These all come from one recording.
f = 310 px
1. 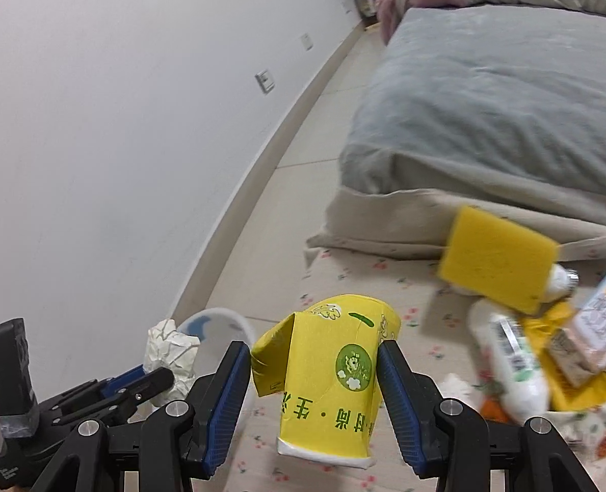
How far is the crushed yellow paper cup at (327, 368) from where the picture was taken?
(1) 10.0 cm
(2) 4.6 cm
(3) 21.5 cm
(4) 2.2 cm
1

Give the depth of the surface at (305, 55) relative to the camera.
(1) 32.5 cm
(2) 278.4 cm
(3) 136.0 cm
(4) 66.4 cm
3

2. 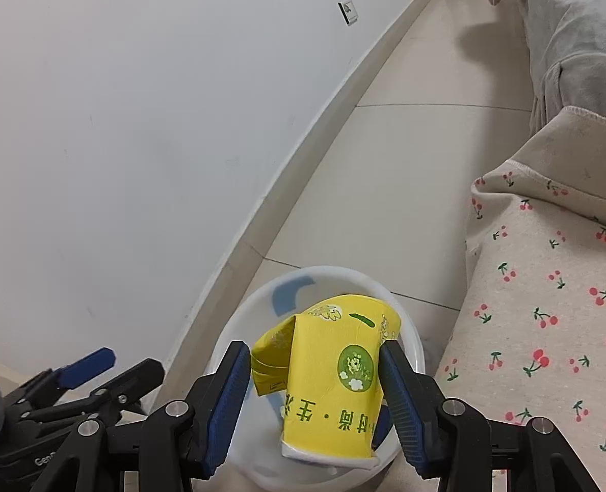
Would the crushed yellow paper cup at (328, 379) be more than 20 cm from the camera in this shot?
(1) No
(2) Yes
1

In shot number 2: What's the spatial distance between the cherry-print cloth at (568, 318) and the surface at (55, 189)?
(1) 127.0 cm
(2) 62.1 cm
2

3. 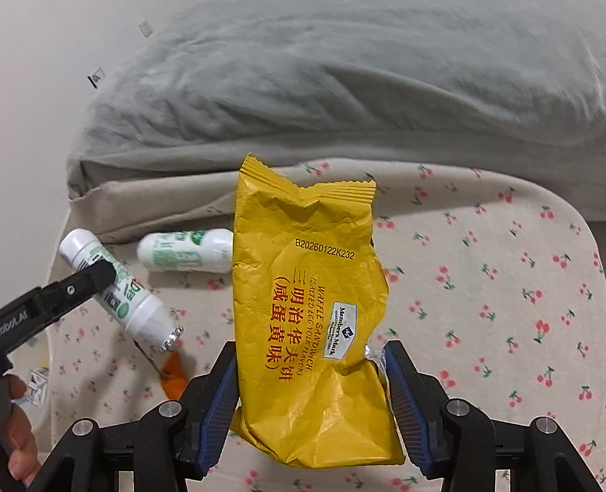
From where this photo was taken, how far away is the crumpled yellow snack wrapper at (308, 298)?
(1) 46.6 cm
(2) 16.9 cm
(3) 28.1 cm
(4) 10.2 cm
4

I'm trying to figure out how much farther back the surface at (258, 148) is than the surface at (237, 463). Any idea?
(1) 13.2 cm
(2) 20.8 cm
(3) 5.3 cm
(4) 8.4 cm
3

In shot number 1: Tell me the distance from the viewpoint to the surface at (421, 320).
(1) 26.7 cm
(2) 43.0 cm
1

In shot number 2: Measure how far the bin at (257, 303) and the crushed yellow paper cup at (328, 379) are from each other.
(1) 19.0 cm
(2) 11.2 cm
1

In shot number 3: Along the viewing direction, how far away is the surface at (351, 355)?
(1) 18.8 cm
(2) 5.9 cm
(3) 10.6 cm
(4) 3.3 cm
3

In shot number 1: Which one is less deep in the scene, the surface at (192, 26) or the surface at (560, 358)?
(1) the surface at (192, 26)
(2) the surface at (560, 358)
2

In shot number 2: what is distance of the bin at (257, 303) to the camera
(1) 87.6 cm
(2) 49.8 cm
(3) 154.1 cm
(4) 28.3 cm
4

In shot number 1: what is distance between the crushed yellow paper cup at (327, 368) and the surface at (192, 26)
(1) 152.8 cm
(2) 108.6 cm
2

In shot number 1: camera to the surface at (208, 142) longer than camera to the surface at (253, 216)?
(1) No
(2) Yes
1

